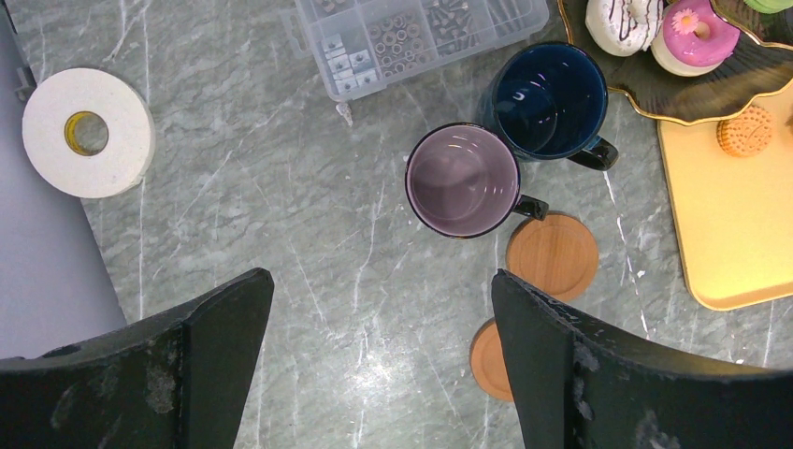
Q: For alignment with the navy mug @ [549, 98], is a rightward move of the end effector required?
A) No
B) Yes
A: B
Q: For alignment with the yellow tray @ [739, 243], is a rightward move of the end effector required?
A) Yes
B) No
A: A
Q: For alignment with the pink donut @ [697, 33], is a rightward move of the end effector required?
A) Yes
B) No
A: A
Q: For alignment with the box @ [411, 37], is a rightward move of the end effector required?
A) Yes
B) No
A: A
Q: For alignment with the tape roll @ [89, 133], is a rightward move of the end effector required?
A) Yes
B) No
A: B
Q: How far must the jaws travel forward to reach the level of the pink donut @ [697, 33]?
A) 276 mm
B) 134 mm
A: A
